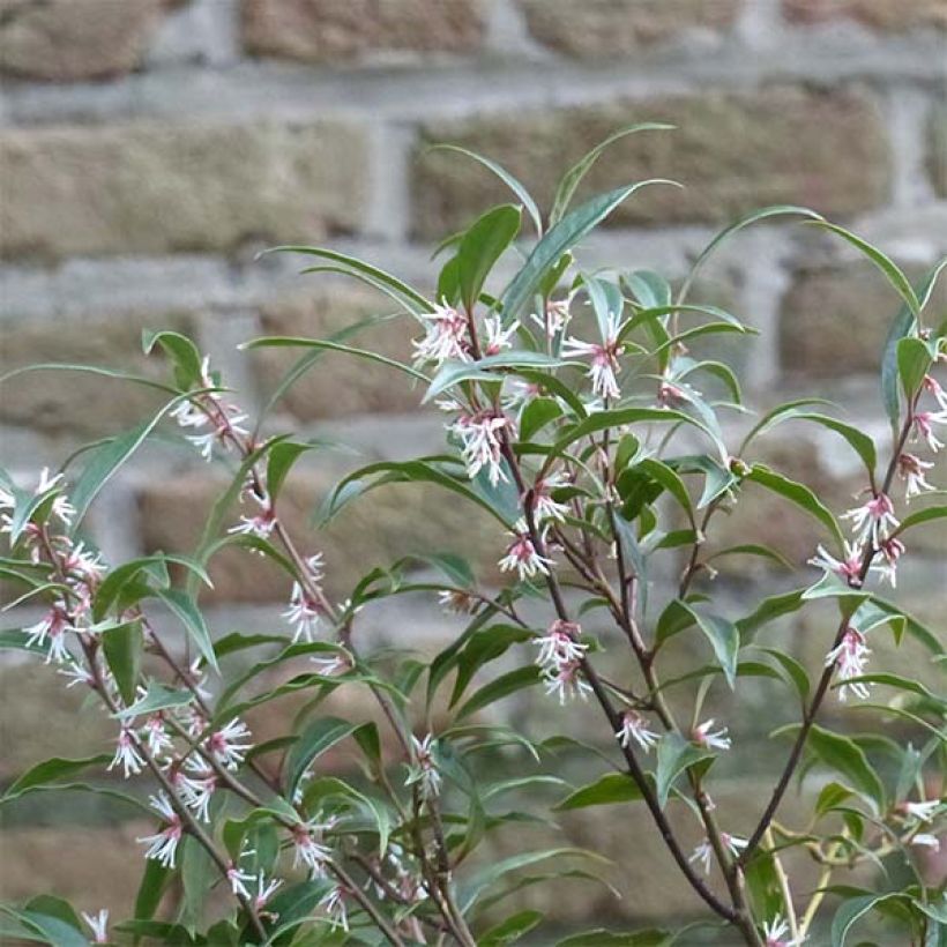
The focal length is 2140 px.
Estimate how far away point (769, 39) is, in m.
1.115
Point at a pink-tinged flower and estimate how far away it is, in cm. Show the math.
Location: (599, 359)
Edge pixels: (608, 397), (609, 315)
Apparent size = sqrt((609 - 608)^2 + (397 - 315)^2) = 82 px
Real size ≈ 2.7 cm
Depth = focal length * real size / apparent size = 2140 * 2.7 / 82 = 70.5 cm
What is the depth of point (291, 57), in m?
1.111
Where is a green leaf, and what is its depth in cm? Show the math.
Location: (560, 245)
Edge pixels: (505, 303), (664, 180)
Apparent size = sqrt((664 - 505)^2 + (303 - 180)^2) = 201 px
Real size ≈ 6.4 cm
Depth = focal length * real size / apparent size = 2140 * 6.4 / 201 = 68.1 cm
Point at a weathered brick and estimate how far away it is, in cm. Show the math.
Location: (691, 156)
Edge pixels: (414, 173), (888, 149)
Apparent size = sqrt((888 - 414)^2 + (173 - 149)^2) = 475 px
Real size ≈ 24.7 cm
Depth = focal length * real size / apparent size = 2140 * 24.7 / 475 = 111.3 cm
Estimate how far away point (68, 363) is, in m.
1.120
